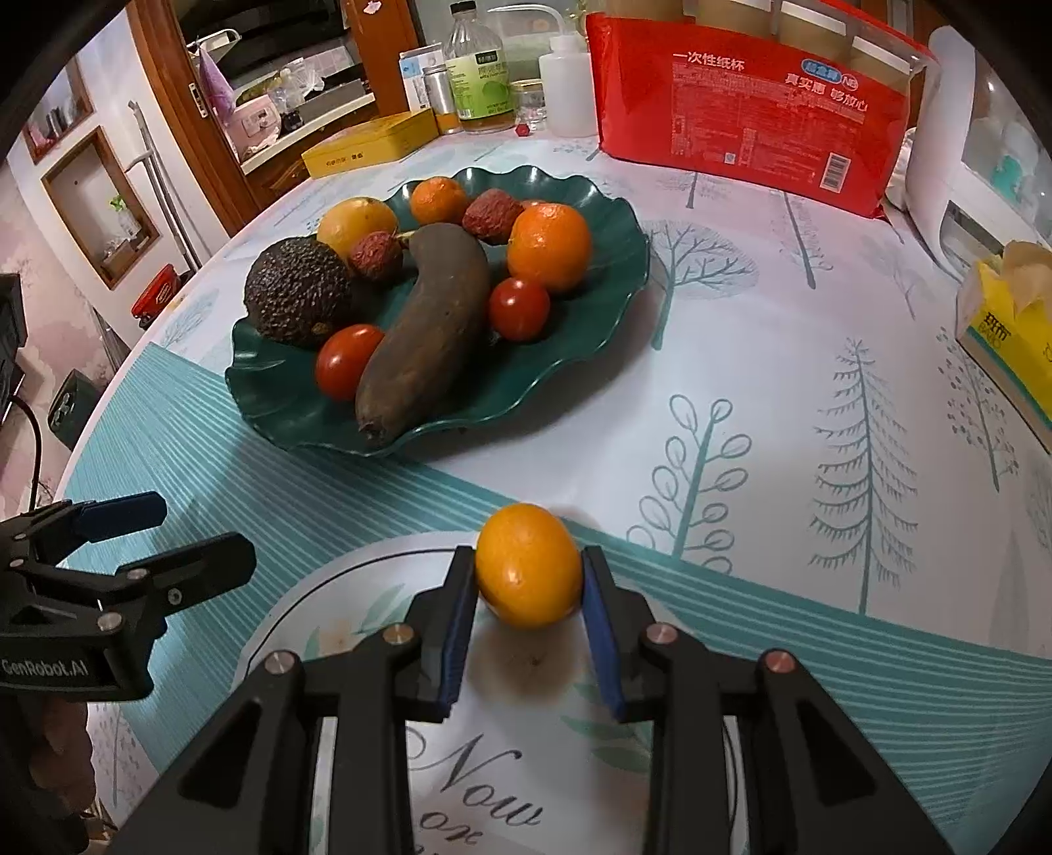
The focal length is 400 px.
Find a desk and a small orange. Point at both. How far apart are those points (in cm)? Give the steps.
Desk: pixel (757, 342), depth ≈ 16.3 cm
Small orange: pixel (528, 564), depth ≈ 10.4 cm
Offset in the image plane ≈ 13.6 cm
Depth offset = 16.3 − 10.4 = 5.9 cm
Total distance = √(offset in the image plane² + depth offset²) = √(13.6² + 5.9²) = 14.8 cm
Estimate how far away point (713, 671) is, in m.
0.064
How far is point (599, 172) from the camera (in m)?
0.274
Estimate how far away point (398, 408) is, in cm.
12.2
